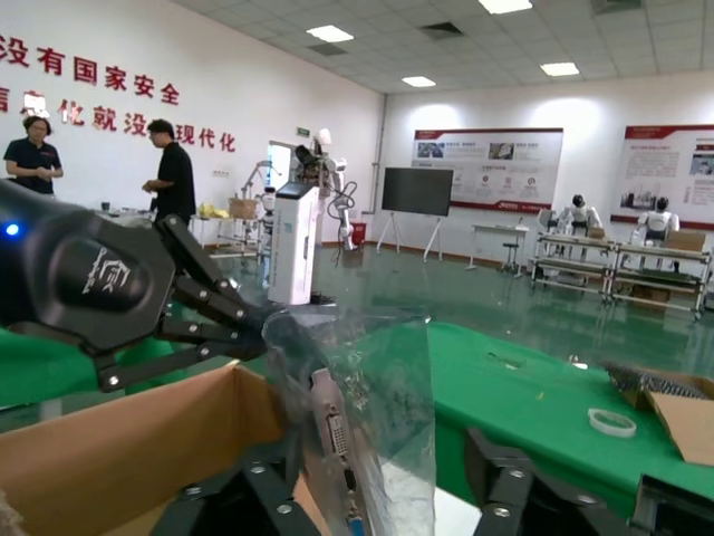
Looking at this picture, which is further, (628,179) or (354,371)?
(628,179)

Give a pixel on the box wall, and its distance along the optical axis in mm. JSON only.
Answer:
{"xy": [113, 448], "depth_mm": 435}

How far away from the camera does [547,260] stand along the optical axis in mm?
6213

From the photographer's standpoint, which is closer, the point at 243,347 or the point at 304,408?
the point at 304,408

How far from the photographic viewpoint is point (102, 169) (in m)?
5.426

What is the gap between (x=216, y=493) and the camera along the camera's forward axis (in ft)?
0.364

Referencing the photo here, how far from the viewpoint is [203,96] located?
20.107 feet

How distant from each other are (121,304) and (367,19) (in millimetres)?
6191

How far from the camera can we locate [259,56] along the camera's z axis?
659.4cm

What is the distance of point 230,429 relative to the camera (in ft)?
1.806

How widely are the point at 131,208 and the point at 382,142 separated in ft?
15.289

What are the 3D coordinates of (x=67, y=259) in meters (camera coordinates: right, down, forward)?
(-0.141, -0.005, 0.209)

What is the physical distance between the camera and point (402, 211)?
7665mm

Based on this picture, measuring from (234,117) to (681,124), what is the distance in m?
6.251

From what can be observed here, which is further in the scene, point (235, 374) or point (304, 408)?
point (235, 374)

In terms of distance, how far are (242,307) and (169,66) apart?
6.567m

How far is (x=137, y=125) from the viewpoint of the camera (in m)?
5.643

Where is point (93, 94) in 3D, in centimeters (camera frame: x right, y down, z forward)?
(-323.9, -214.5, 526.0)
